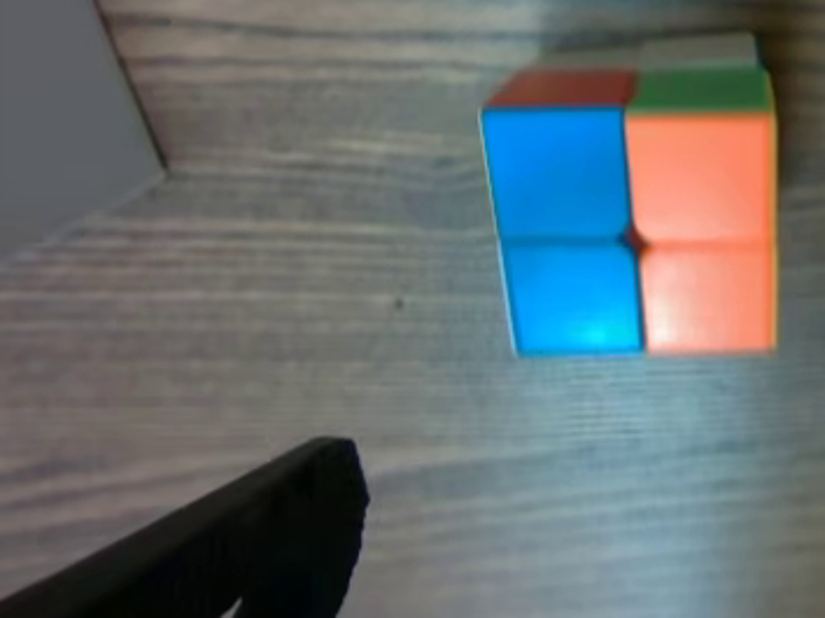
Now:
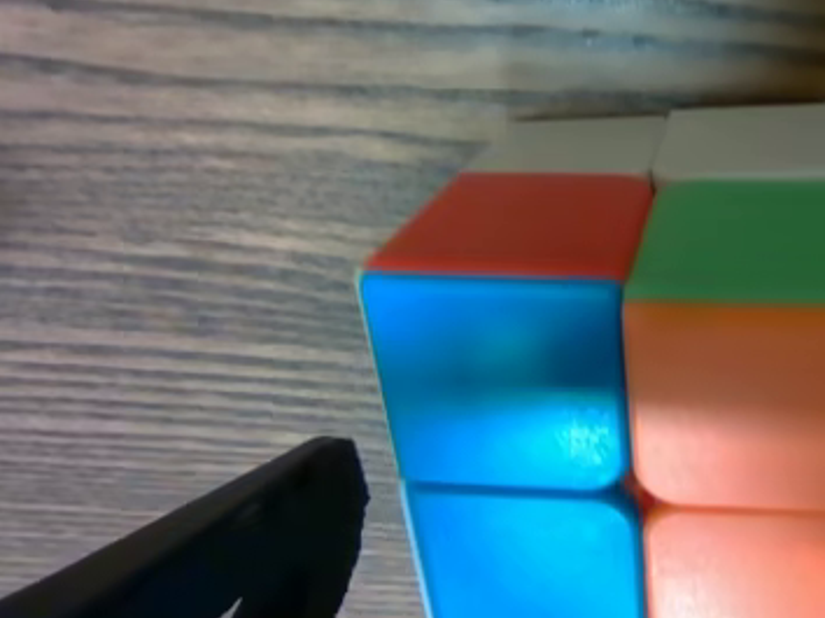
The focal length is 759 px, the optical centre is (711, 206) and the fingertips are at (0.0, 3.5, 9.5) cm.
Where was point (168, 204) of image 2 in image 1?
[302, 122]
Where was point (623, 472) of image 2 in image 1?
[628, 223]
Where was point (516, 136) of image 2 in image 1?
[544, 59]
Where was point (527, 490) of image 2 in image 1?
[574, 239]
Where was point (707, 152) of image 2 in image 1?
[667, 55]
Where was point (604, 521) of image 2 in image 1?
[618, 258]
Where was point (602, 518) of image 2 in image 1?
[616, 256]
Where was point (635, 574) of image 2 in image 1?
[635, 293]
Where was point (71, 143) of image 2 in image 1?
[236, 81]
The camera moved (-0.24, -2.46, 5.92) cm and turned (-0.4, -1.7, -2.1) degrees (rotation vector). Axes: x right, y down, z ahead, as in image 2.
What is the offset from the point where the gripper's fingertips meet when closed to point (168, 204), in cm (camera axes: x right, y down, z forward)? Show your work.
Same point in image 1: (302, 122)
Lens distortion: small
Without the rotation = (302, 122) rotated by (0.4, 1.7, 2.1) degrees = (334, 104)
Disparity in x = 334 - 168 = 166 px
Pixels from centre = 334 - 711 = -377 px
Depth = (focal length × move right - pixels from centre × move ahead) / disparity = (759 × (-0.24) - (-377) × 5.92) / 166 = (-182.16 - (-2231.84)) / 166 = 2049.68 / 166 = 12.3 cm
Right of the camera = (x - centre x) × depth / focal length = (168 - 711) × 12.3 / 759 = -8.8 cm
Down from the camera = (y - centre y) × depth / focal length = (204 - 206) × 12.3 / 759 = 0.0 cm
From the fingertips = (right, down, depth) - fingertips = (-8.8, 0.0, 12.3) - (0.0, 3.5, 9.5) = (-8.8, -3.5, 2.8) cm
Between the fingers? no
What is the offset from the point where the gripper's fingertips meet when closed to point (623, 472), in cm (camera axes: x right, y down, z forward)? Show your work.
Same point in image 1: (628, 223)
Lens distortion: small
Without the rotation = (628, 223) rotated by (0.4, 1.7, 2.1) degrees = (650, 215)
Disparity in y = 215 - 472 = -257 px
Pixels from centre = 215 - 206 = 9 px
Depth = (focal length × move down - pixels from centre × move ahead) / disparity = (759 × (-2.46) - 9 × 5.92) / (-257) = (-1867.14 - 53.28) / (-257) = -1920.42 / (-257) = 7.5 cm
Right of the camera = (x - centre x) × depth / focal length = (623 - 711) × 7.5 / 759 = -0.9 cm
Down from the camera = (y - centre y) × depth / focal length = (472 - 206) × 7.5 / 759 = 2.6 cm
From the fingertips = (right, down, depth) - fingertips = (-0.9, 2.6, 7.5) - (0.0, 3.5, 9.5) = (-0.9, -0.9, -2.0) cm
Between the fingers? maybe
